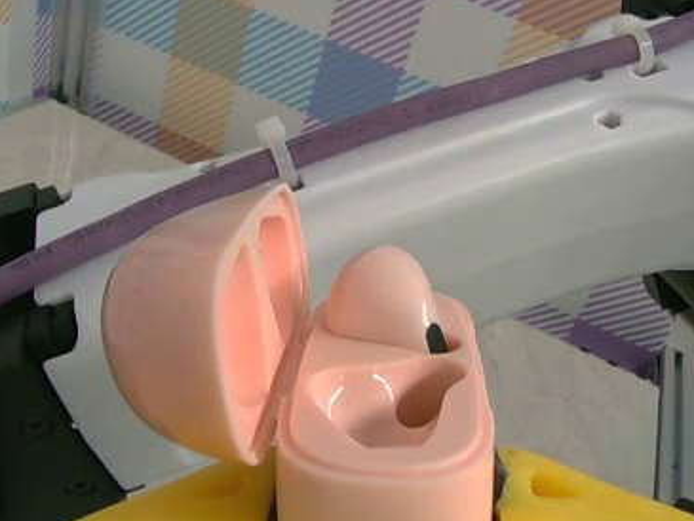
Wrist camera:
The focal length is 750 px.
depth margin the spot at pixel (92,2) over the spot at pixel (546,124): 66 centimeters
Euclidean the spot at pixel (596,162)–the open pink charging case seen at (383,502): 13 centimeters
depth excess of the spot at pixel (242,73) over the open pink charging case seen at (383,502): 75 centimeters
